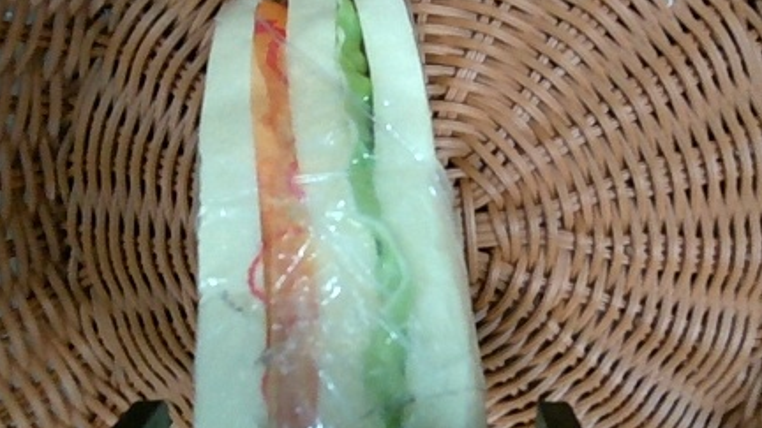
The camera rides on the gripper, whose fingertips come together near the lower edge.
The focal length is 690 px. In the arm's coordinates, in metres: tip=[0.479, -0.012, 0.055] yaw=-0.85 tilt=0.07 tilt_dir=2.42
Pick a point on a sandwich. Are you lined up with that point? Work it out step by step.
Sandwich: pixel (325, 332)
Where the gripper would land: (357, 418)
Gap right in the picture ≈ 0.000 m
Gap up in the picture ≈ 0.036 m
Picture right, in the arm's axes = (cos(yaw), sin(yaw)) = (cos(-0.85), sin(-0.85)) = (0.660, -0.751)
Picture up, in the arm's axes = (-sin(yaw), cos(yaw)) = (0.751, 0.660)
Move = gap right × picture right + gap up × picture up = 0.000 × (0.660, -0.751) + 0.036 × (0.751, 0.660) = (0.027, 0.024) m
New position = tip + move = (0.479, -0.012) + (0.027, 0.024) = (0.506, 0.012) m
Length of the move = √(0.027² + 0.024²) = 0.036 m
Lined up (within 0.02 m)? 0.036 ≥ 0.02, so no
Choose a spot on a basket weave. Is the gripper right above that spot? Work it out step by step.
Basket weave: pixel (651, 120)
Where the gripper would land: (357, 418)
Gap right in the picture ≈ 0.077 m
Gap up in the picture ≈ 0.068 m
Picture right, in the arm's axes = (cos(yaw), sin(yaw)) = (cos(-0.85), sin(-0.85)) = (0.660, -0.751)
Picture up, in the arm's axes = (-sin(yaw), cos(yaw)) = (0.751, 0.660)
Move = gap right × picture right + gap up × picture up = 0.077 × (0.660, -0.751) + 0.068 × (0.751, 0.660) = (0.102, -0.013) m
New position = tip + move = (0.479, -0.012) + (0.102, -0.013) = (0.581, -0.025) m
Length of the move = √(0.102² + (-0.013)²) = 0.103 m
Lined up (within 0.02 m)? 0.103 ≥ 0.02, so no
